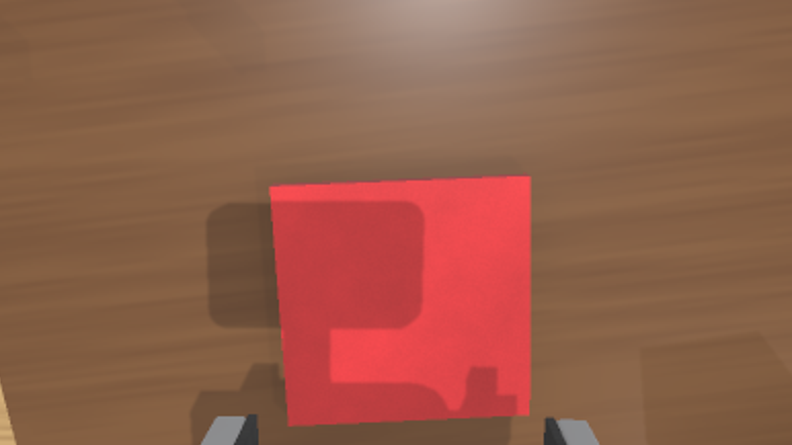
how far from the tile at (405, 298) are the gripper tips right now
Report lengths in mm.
74 mm.
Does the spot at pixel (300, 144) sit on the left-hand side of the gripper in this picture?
Yes.
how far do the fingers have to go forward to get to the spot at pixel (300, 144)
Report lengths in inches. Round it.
3 in.
